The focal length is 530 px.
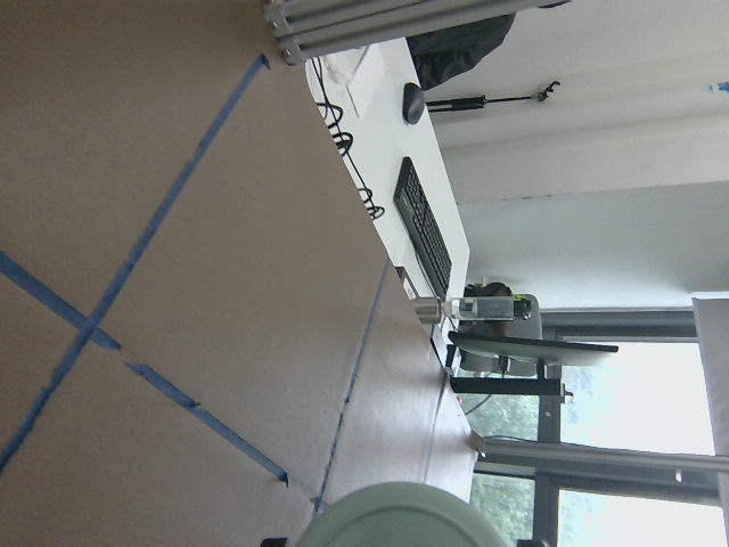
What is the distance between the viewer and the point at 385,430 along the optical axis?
80.0cm

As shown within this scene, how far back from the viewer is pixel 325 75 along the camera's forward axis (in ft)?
2.84

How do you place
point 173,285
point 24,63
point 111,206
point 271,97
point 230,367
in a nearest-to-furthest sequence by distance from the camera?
point 24,63
point 111,206
point 173,285
point 230,367
point 271,97

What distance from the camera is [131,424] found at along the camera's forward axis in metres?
0.38

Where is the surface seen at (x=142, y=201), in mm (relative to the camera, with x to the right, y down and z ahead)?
(-167, -57, 399)

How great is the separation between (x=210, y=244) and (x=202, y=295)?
0.151ft

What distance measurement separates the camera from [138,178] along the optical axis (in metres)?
0.40

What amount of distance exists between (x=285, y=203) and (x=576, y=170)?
6.546 feet

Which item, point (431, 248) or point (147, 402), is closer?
point (147, 402)

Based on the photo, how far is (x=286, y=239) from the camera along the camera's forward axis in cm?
57.4

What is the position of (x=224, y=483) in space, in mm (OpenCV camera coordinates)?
(-123, 182, 467)

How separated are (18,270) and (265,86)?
32.6 cm

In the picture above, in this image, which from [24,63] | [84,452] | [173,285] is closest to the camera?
[24,63]

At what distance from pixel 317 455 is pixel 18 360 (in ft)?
1.23

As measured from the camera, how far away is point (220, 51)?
19.24 inches

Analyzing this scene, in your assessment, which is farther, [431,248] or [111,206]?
[431,248]

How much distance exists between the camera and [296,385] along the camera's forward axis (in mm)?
580

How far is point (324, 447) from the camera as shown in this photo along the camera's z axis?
62.9 cm

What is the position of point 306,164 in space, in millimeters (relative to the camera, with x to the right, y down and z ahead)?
(-68, -131, 621)

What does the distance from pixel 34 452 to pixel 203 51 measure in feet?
1.13

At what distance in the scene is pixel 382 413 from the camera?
79.4 cm

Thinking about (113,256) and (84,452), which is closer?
(84,452)

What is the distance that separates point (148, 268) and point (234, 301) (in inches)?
4.04
